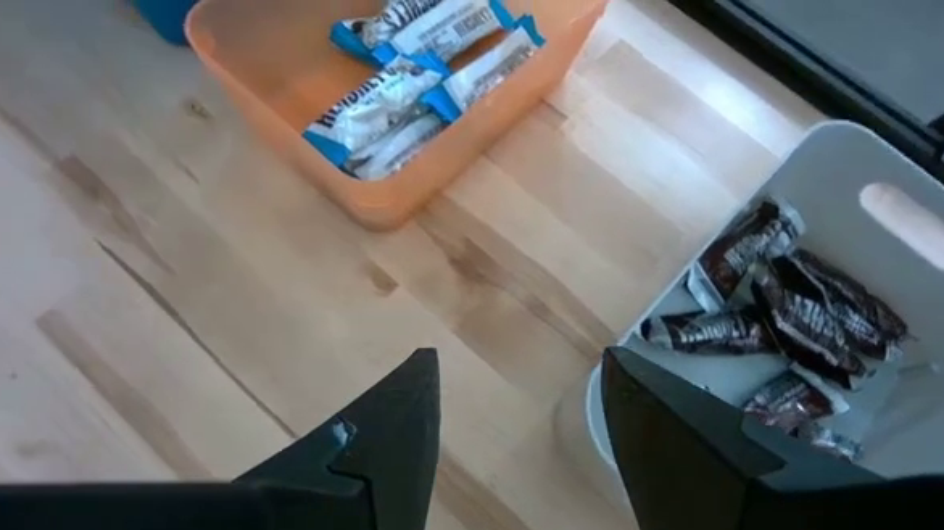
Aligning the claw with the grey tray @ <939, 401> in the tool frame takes 20.3 cm right and 8.1 cm down.
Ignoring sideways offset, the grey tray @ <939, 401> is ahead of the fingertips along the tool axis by 11.3 cm.
